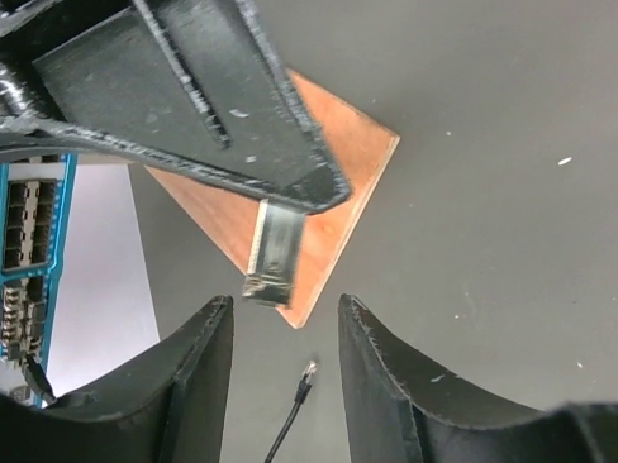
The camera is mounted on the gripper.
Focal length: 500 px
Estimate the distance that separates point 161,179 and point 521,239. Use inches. 18.7
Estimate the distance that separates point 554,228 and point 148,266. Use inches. 22.0
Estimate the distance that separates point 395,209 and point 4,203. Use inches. 11.9
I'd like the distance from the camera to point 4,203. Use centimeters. 25.4
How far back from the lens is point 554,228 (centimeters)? 35.8
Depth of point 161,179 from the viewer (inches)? 26.5
